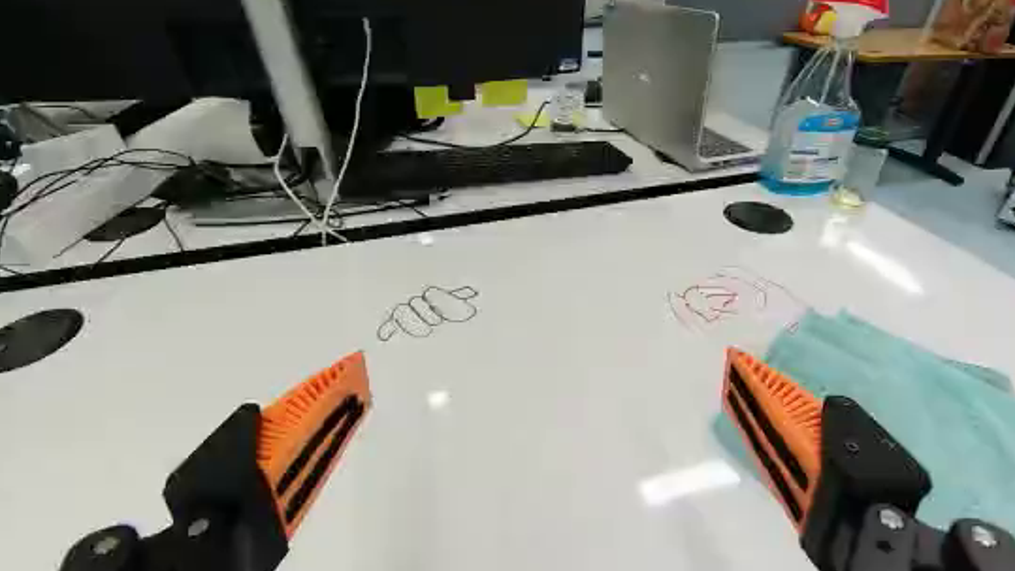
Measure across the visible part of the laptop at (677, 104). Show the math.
Real size: about 23.2 cm
Opposite edges: (677, 8), (677, 164)
Apparent size = 164 - 8 = 156 px
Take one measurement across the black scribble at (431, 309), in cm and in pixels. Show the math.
Real size: about 10.8 cm
Opposite edges: (377, 330), (477, 292)
Apparent size = sqrt((477 - 377)^2 + (330 - 292)^2) = 107 px
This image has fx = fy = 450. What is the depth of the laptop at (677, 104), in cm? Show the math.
Depth = focal length * real size / apparent size = 450 * 23.2 / 156 = 66.9 cm
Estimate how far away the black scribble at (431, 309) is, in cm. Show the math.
Depth = focal length * real size / apparent size = 450 * 10.8 / 107 = 45.4 cm
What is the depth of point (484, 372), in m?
0.395
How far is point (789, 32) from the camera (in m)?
2.053
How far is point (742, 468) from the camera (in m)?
0.324
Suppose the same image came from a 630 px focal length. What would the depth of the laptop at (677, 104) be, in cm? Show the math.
Depth = focal length * real size / apparent size = 630 * 23.2 / 156 = 93.7 cm
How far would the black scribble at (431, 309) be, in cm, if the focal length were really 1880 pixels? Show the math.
Depth = focal length * real size / apparent size = 1880 * 10.8 / 107 = 189.8 cm
